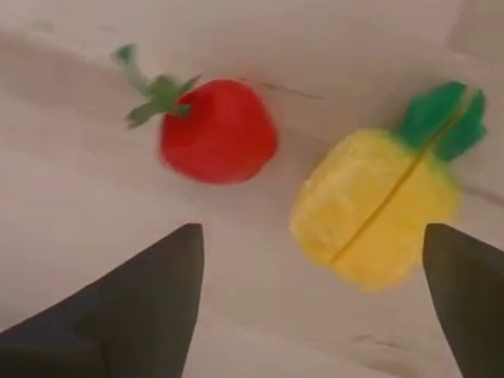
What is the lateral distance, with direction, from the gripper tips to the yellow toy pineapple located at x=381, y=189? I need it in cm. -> right by 2.2
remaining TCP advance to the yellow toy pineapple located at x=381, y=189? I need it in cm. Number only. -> 3.5
